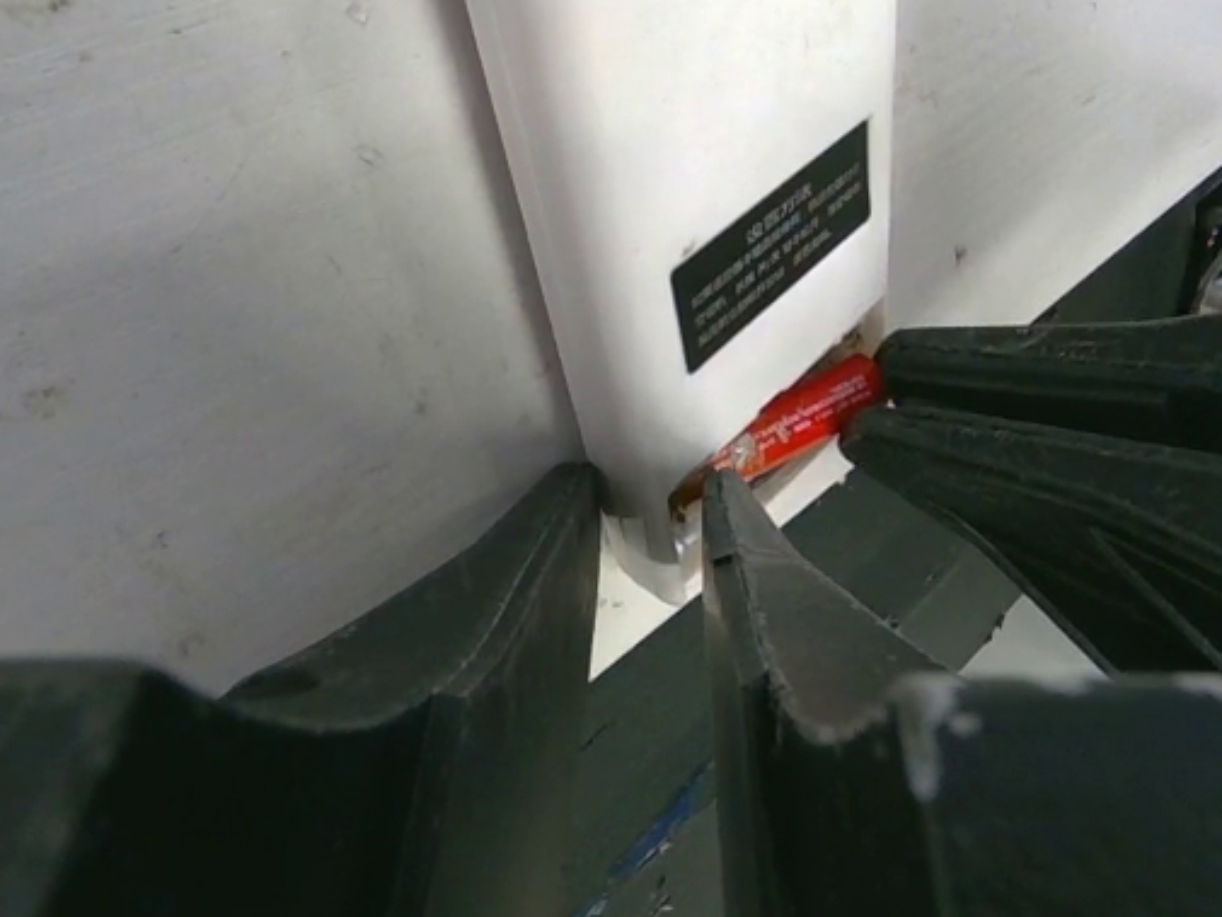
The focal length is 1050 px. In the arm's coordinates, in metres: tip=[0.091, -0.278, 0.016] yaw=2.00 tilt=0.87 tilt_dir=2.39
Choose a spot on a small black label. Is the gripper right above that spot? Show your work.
Small black label: pixel (763, 252)
Spot straight below the gripper: (647, 482)
Error right in the image ≈ 0.011 m
Error up in the image ≈ 0.036 m
Image right, in the arm's axes = (cos(yaw), sin(yaw)) = (cos(2.00), sin(2.00)) = (-0.416, 0.909)
Image up, in the arm's axes = (-sin(yaw), cos(yaw)) = (-0.909, -0.416)
Move = error right × image right + error up × image up = 0.011 × (-0.416, 0.909) + 0.036 × (-0.909, -0.416) = (-0.037, -0.005) m
Target = tip + move = (0.091, -0.278) + (-0.037, -0.005) = (0.054, -0.283) m
Length of the move = √((-0.037)² + (-0.005)²) = 0.037 m
Lined up (within 0.02 m)? 0.037 ≥ 0.02, so no
